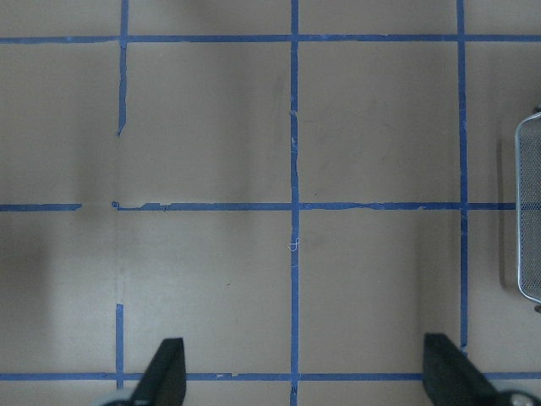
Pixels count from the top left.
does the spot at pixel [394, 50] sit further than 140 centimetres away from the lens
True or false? False.
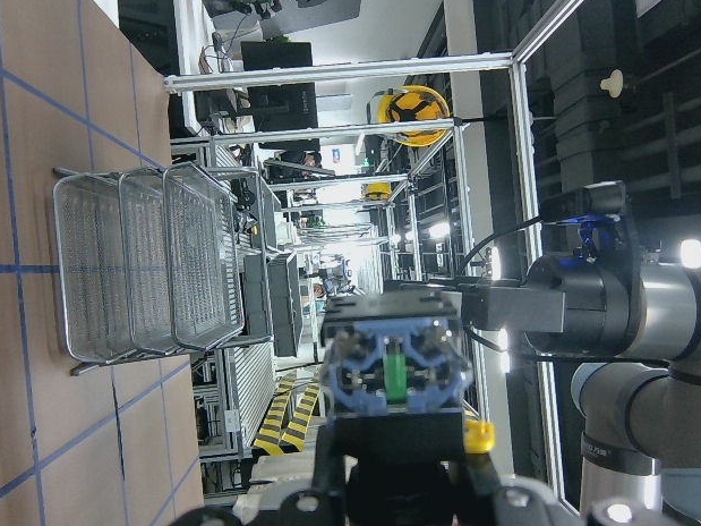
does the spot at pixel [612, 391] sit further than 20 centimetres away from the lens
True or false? True.
